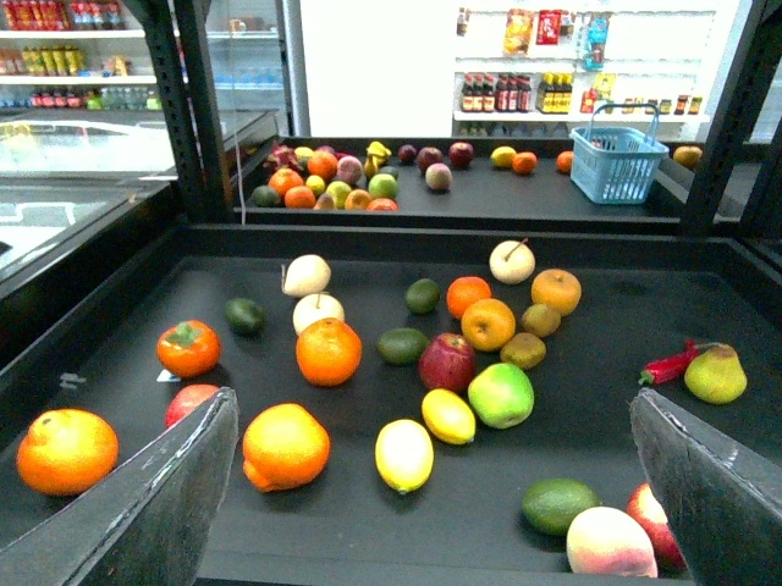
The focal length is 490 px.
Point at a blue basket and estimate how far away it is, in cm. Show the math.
Pixel: (616, 158)
Edge pixels: (573, 154), (667, 154)
Size in the image = 667 - 573 = 94 px
Actual size: about 27.8 cm
Distance from the camera = focal length * actual size / size in the image = 490 * 27.8 / 94 = 144.9 cm
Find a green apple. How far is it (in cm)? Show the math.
Pixel: (502, 394)
Edge pixels: (483, 370), (522, 422)
Size in the image = sqrt((522 - 483)^2 + (422 - 370)^2) = 65 px
Actual size: about 8.2 cm
Distance from the camera = focal length * actual size / size in the image = 490 * 8.2 / 65 = 61.8 cm
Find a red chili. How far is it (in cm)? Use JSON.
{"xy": [670, 364], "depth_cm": 72.5}
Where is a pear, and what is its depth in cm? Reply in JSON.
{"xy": [715, 374], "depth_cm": 66.6}
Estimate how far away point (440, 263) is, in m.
1.057
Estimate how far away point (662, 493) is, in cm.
9.0
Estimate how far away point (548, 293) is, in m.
0.864
